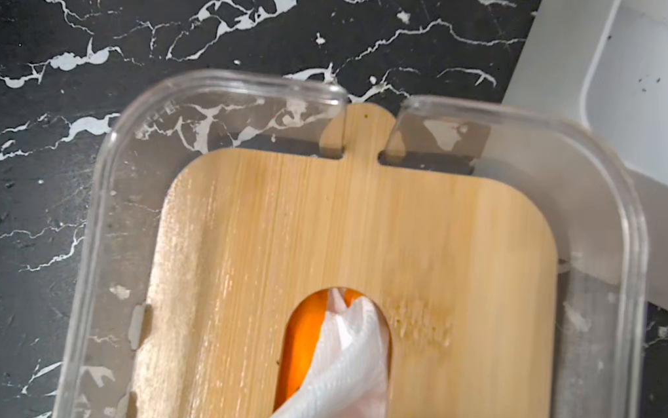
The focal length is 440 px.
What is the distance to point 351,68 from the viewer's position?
217mm

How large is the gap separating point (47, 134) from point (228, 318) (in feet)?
0.499

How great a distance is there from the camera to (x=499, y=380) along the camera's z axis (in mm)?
113

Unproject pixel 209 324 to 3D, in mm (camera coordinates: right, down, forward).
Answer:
(-34, 30, 117)

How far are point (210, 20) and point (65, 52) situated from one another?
7.3 centimetres

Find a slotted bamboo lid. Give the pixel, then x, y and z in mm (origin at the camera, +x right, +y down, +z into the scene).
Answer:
(246,254), at (-25, 12, 121)

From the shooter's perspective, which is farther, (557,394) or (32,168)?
(32,168)

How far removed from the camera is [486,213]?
4.78 inches

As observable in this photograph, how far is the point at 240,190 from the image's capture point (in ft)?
0.408

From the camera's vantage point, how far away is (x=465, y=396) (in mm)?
113

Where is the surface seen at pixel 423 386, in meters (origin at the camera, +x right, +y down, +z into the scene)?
(0.023, 0.043, 0.113)

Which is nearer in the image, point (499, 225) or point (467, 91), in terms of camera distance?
point (499, 225)

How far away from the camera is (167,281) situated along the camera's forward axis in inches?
4.68

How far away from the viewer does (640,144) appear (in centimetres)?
21.5

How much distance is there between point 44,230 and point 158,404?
127 millimetres

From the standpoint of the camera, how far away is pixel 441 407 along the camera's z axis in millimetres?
112

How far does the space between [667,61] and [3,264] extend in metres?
0.326
